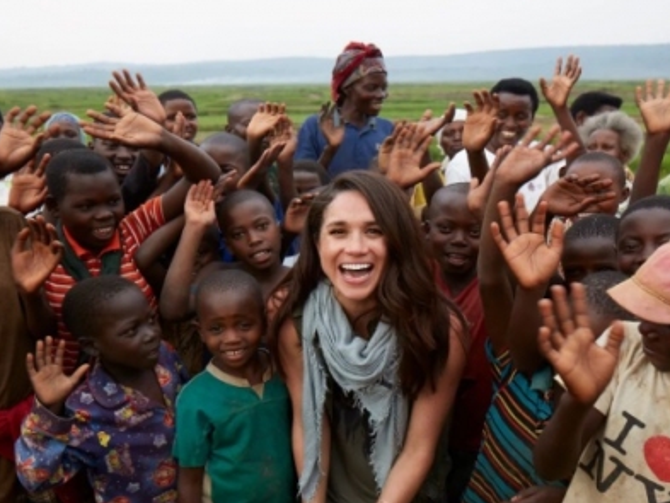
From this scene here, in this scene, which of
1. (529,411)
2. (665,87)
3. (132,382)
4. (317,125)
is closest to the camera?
(529,411)

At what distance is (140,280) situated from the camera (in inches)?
126

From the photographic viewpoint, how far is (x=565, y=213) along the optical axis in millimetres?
2916

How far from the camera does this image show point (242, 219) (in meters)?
3.42

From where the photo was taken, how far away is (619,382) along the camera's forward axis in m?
2.06

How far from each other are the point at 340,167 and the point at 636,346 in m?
3.64

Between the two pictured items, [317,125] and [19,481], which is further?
[317,125]

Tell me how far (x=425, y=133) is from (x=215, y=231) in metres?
1.23

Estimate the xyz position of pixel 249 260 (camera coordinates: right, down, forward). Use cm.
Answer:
(-43, 4, 346)

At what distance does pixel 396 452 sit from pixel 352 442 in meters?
0.18

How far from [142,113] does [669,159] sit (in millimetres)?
19886

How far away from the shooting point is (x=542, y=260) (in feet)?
7.07

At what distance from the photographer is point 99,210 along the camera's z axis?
10.3 ft

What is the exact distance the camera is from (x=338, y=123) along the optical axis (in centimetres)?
549

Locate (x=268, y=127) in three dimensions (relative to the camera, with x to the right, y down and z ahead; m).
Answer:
(-0.40, -0.74, 4.19)

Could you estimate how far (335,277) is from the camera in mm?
2457

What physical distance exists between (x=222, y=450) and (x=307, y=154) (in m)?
3.30

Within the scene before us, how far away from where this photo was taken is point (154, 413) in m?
2.70

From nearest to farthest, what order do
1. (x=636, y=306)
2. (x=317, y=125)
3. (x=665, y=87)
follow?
1. (x=636, y=306)
2. (x=665, y=87)
3. (x=317, y=125)

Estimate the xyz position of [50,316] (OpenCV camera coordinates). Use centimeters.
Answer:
(-118, 27, 282)

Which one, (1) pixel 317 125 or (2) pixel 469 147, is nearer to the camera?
(2) pixel 469 147

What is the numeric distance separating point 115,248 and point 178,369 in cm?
72

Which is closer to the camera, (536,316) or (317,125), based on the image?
(536,316)
